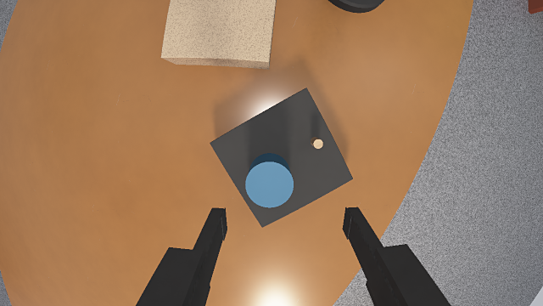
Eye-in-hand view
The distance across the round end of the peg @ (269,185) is 1.6 in.
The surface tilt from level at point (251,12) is 0 deg.
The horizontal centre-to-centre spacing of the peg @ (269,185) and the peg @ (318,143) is 2.2 in.
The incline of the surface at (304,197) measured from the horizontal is 0 deg.
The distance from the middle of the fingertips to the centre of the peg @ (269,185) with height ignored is 0.8 in.
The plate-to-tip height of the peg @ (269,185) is 1.6 in.
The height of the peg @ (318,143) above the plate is 0.7 in.
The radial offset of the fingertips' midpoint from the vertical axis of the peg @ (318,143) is 2.3 in.
